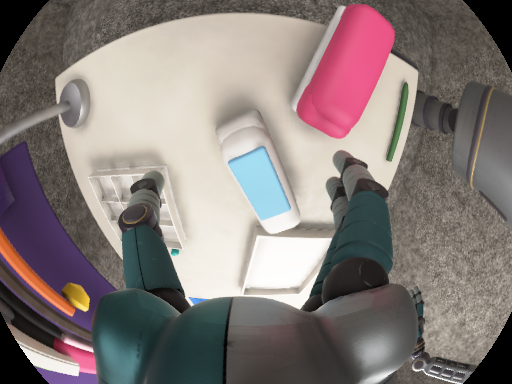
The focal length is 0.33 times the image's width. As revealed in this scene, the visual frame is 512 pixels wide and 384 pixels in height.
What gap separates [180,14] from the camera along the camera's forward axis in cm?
52.4

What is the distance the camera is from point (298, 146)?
1.041 ft

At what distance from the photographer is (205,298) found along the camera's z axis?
27.76 inches

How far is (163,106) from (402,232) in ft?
6.678

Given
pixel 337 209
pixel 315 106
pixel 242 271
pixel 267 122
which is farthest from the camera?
pixel 242 271

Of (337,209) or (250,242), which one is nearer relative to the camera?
(337,209)

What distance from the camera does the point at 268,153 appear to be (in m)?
0.235

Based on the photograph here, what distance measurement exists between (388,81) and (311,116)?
249 mm

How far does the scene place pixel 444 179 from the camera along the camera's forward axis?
0.768m

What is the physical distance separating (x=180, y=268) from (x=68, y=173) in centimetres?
149.3

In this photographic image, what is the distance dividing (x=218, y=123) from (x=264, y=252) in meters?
0.375

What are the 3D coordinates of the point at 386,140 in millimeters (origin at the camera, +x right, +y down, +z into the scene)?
(311, -123, 309)

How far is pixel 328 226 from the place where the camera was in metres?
0.449

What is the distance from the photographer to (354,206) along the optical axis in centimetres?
9.2

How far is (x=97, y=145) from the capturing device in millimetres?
272

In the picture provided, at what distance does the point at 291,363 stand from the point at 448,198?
5.548 ft

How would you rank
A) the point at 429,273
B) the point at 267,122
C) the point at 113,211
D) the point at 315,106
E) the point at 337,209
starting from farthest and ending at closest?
1. the point at 429,273
2. the point at 113,211
3. the point at 267,122
4. the point at 315,106
5. the point at 337,209

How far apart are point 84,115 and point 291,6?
112.2 cm

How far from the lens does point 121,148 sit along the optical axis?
28.8 cm

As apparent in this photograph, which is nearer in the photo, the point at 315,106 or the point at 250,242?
the point at 315,106

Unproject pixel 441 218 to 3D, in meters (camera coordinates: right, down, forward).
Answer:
(1.539, 0.220, 0.789)

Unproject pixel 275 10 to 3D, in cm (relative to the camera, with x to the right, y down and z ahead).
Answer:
(11.0, -102.7, 56.2)

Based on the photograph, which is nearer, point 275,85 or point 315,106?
point 315,106
